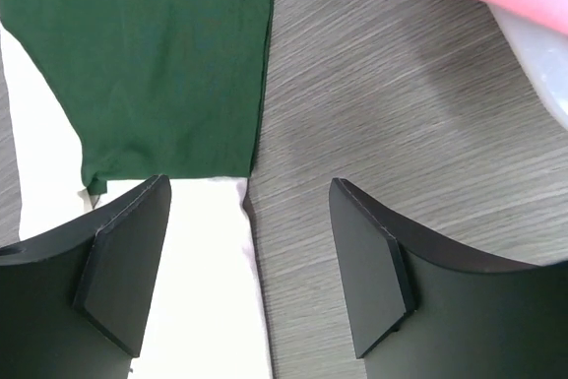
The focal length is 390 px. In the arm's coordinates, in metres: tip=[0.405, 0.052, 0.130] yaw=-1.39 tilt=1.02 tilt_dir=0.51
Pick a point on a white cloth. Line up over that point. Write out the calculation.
White cloth: pixel (206, 330)
Going straight down, the gripper lands at: (330, 180)
Error right in the image ≈ -0.097 m
Error up in the image ≈ -0.113 m
Image right, in the arm's axes = (cos(yaw), sin(yaw)) = (cos(-1.39), sin(-1.39)) = (0.180, -0.984)
Image up, in the arm's axes = (-sin(yaw), cos(yaw)) = (0.984, 0.180)
Move = error right × image right + error up × image up = -0.097 × (0.180, -0.984) + (-0.113) × (0.984, 0.180) = (-0.129, 0.075) m
New position = tip + move = (0.405, 0.052) + (-0.129, 0.075) = (0.276, 0.127) m
Distance to move = √((-0.129)² + 0.075²) = 0.149 m
Lined up before the move (within 0.02 m)? 0.149 ≥ 0.02, so no
